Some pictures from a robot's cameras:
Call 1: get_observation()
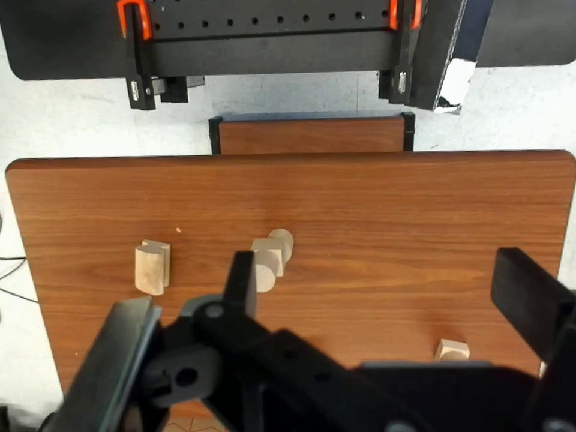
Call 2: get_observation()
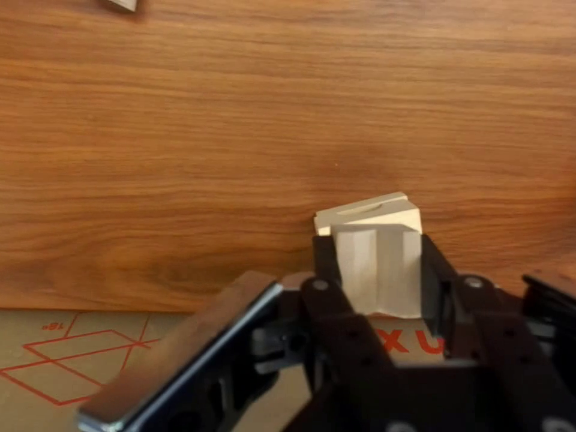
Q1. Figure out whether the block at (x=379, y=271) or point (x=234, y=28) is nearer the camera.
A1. block at (x=379, y=271)

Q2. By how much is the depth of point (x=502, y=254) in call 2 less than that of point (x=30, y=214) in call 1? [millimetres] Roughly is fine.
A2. 187

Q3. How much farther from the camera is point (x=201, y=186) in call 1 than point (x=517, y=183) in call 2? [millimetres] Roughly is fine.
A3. 164

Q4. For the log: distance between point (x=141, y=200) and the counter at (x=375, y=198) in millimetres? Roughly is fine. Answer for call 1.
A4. 248

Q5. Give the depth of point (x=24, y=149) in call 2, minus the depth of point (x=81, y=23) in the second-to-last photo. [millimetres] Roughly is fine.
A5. -179

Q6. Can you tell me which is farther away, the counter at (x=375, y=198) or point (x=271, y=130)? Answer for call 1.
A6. point (x=271, y=130)

